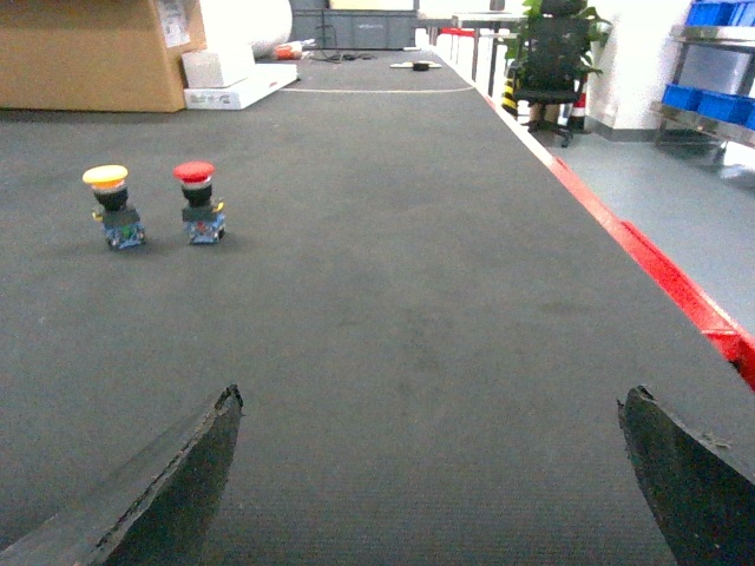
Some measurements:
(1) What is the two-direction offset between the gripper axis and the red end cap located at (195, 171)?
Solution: 204mm left, 61mm down
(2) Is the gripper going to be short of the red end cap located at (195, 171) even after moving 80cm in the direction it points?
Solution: no
